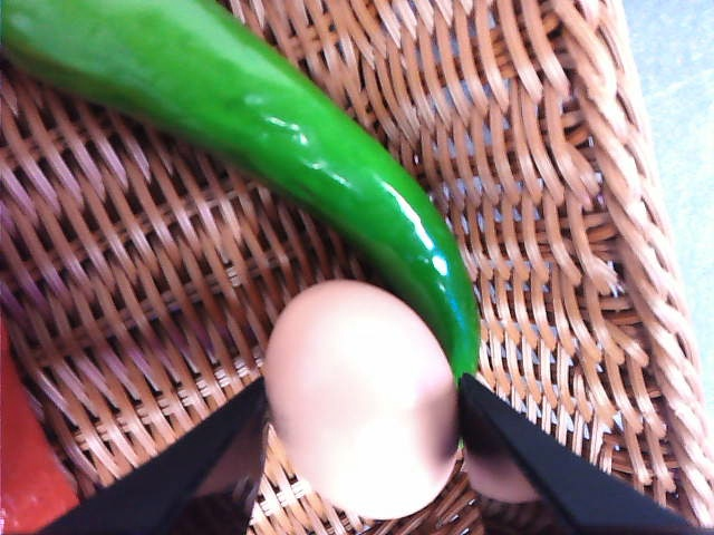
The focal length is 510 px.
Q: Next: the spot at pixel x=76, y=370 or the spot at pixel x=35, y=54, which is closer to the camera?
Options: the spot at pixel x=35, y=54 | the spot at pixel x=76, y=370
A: the spot at pixel x=35, y=54
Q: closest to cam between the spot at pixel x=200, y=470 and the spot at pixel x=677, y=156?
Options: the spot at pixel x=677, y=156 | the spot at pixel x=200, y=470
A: the spot at pixel x=200, y=470
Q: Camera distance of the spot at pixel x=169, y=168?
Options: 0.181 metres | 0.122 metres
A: 0.122 metres
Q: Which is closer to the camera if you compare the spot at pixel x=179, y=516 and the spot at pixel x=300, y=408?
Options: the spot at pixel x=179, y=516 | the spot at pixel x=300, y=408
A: the spot at pixel x=179, y=516
